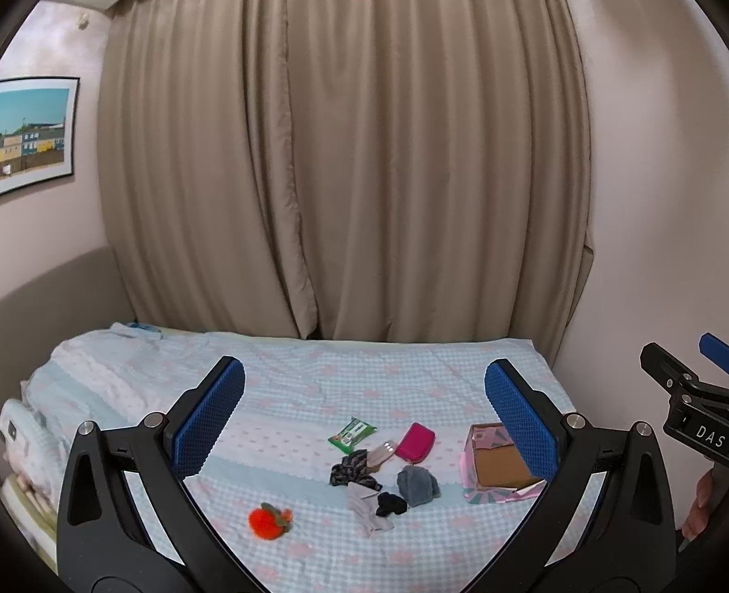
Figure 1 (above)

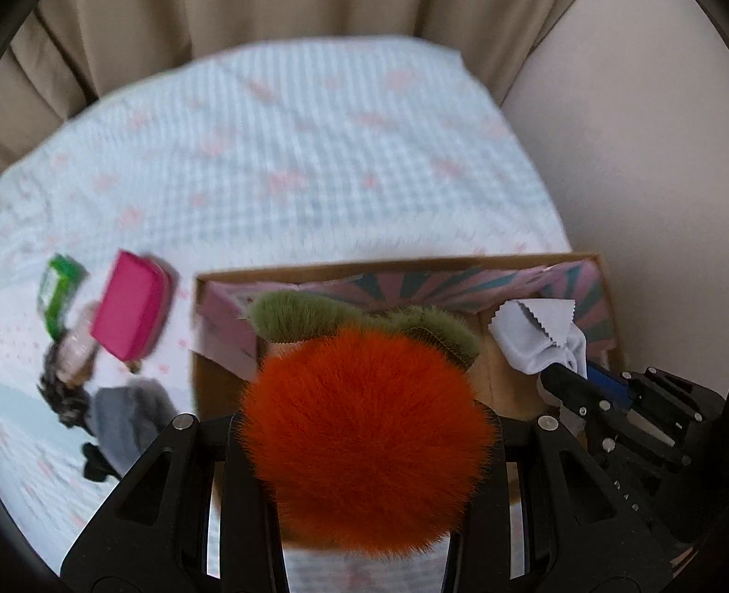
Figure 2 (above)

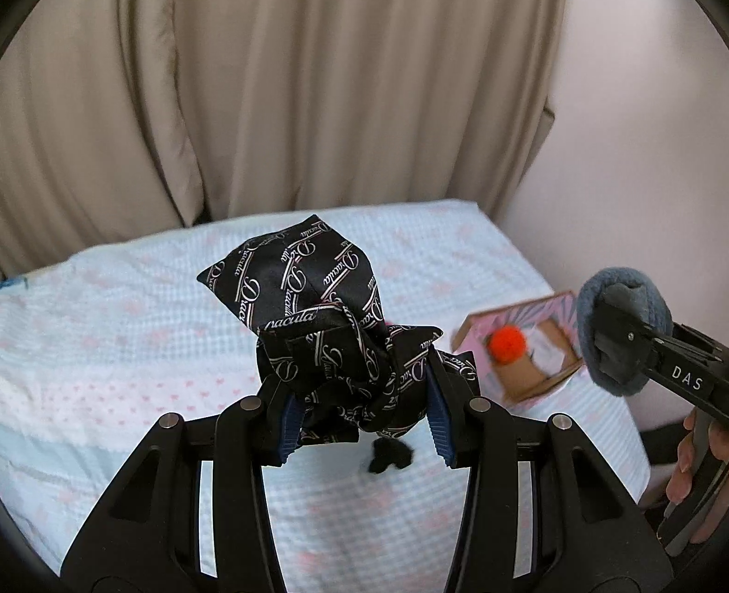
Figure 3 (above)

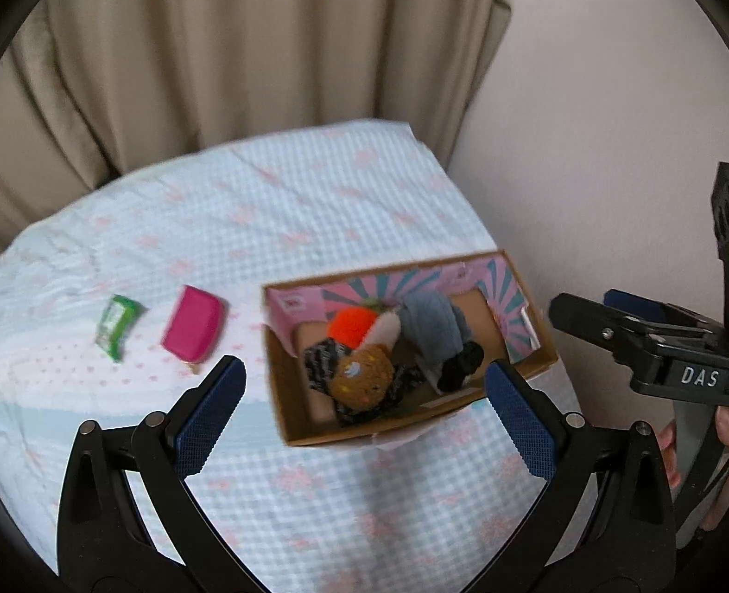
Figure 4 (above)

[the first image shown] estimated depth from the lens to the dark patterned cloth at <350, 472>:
536 mm
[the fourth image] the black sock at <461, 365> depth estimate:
298 mm
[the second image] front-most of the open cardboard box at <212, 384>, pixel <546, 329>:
pixel <546, 329>
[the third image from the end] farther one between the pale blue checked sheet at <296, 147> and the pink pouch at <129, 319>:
the pale blue checked sheet
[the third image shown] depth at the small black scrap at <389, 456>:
354 mm
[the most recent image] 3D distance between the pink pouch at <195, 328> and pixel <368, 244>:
267 mm
